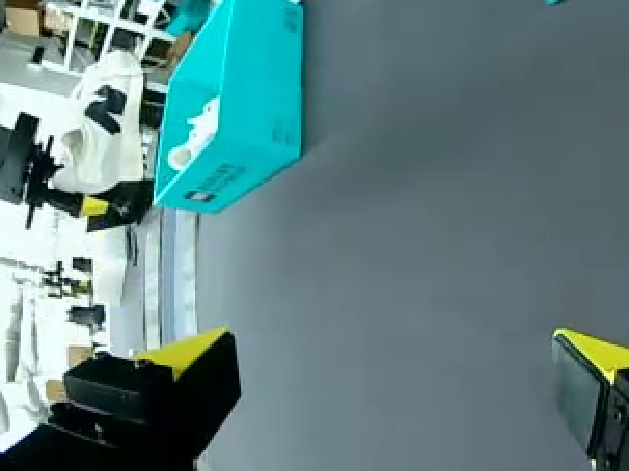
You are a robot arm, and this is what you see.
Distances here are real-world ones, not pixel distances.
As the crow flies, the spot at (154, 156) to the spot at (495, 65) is 148.4 cm.
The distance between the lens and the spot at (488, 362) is 35.2 cm.
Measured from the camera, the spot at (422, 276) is 42.7 cm away.
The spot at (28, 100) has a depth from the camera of 383.3 cm.
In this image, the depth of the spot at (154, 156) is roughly 160.7 cm.
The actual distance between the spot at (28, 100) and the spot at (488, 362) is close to 502.3 cm.
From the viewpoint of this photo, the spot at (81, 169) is 49.7 cm away.
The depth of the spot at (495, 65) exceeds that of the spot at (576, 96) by 7.1 cm.
